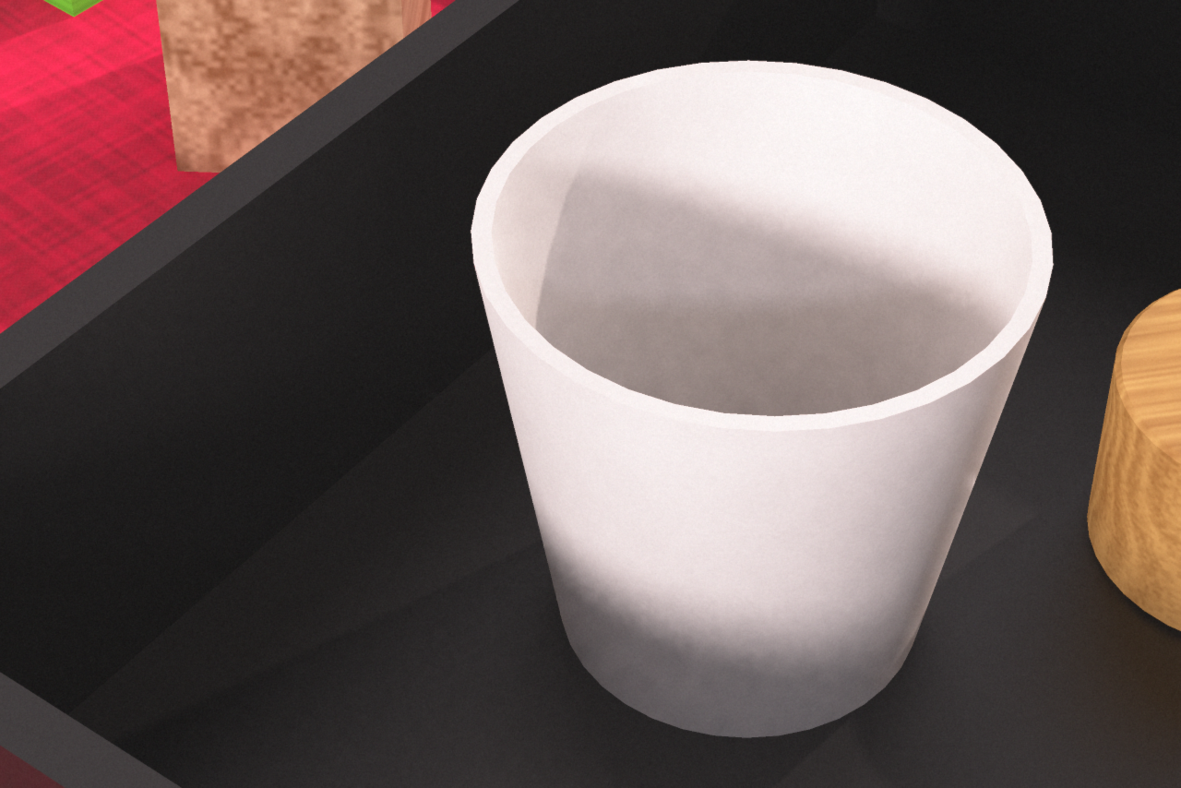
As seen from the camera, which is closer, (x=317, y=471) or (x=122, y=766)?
(x=122, y=766)

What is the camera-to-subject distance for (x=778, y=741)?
434 mm

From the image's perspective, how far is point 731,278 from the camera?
0.452 metres

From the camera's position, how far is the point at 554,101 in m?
0.484

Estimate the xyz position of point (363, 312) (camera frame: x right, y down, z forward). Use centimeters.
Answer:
(-3.8, -1.4, 46.1)

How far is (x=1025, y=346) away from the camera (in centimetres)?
39.6

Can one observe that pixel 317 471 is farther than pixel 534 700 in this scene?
Yes

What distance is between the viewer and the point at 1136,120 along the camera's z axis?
1.818 ft

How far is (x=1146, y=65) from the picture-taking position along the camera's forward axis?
545 mm

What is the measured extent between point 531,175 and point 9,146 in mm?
173

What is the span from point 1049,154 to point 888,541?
0.169 metres

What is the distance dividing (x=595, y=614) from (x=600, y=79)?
11.5cm

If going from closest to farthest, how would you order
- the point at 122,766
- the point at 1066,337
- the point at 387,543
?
the point at 122,766 → the point at 387,543 → the point at 1066,337

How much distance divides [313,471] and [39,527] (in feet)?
0.226

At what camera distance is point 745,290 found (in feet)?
1.489

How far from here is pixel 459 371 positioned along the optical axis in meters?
0.496

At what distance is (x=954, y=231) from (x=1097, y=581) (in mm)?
72

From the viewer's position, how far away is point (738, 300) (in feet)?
1.492

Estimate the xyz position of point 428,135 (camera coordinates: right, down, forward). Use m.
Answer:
(-0.027, -0.043, 0.454)

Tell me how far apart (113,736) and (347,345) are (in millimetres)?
77

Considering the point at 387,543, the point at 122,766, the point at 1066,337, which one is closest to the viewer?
the point at 122,766

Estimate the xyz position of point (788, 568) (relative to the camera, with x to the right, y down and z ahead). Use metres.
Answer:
(0.029, 0.026, 0.397)
